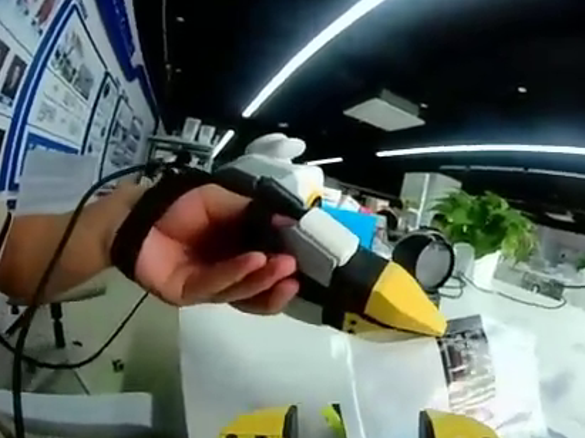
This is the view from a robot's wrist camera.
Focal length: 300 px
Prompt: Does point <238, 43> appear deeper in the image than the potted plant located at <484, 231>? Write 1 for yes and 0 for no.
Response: 1

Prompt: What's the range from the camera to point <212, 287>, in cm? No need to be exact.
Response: Estimated at 15 cm.

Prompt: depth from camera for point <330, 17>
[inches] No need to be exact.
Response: It's 97 in away.

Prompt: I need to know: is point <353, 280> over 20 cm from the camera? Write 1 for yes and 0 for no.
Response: 0

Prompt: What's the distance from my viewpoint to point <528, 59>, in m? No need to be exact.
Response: 1.85 m, roughly.

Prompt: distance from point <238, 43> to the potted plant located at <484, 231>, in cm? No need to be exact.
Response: roughly 368 cm

